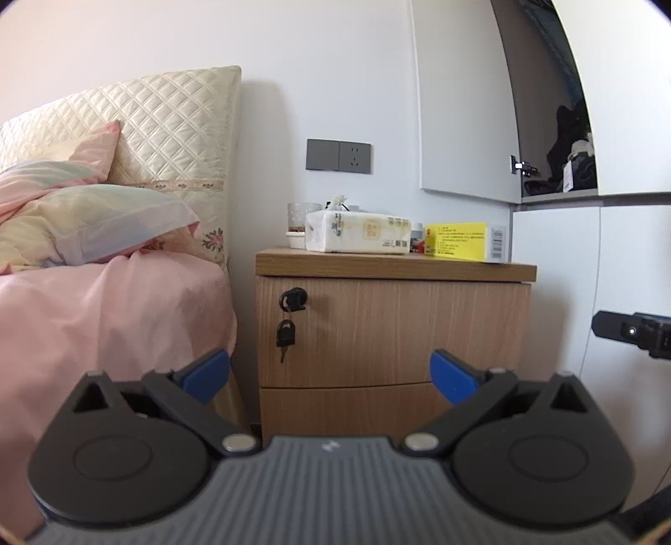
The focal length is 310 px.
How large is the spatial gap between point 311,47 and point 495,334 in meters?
0.869

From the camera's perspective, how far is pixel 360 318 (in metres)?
0.374

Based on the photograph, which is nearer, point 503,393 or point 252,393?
point 503,393

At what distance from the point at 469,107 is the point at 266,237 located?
0.713 metres

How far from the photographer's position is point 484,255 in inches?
14.37

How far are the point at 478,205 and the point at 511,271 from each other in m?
0.529

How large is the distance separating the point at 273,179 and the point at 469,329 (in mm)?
594

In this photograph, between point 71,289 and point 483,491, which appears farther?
point 71,289

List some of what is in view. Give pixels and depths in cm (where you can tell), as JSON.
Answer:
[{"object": "glass", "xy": [302, 216]}, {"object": "tissue pack", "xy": [356, 233], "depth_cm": 41.1}, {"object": "pink-covered bed", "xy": [105, 319], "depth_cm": 19.9}, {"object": "yellow box", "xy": [456, 240], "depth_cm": 42.3}, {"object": "wooden nightstand", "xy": [394, 331], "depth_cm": 38.2}, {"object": "wardrobe door", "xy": [465, 105], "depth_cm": 76.8}]

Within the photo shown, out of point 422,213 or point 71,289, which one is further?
point 422,213

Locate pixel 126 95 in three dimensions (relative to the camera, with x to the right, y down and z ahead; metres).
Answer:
(-0.529, -0.470, 0.559)

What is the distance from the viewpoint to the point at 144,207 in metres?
0.390

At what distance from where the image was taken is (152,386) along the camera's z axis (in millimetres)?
78

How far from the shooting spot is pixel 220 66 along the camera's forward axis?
62.2 cm

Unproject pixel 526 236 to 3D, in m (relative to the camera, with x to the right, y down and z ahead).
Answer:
(0.571, -0.127, 0.785)

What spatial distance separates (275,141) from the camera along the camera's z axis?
2.450ft

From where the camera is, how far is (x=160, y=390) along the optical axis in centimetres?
7.7

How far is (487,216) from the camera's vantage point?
84.7cm
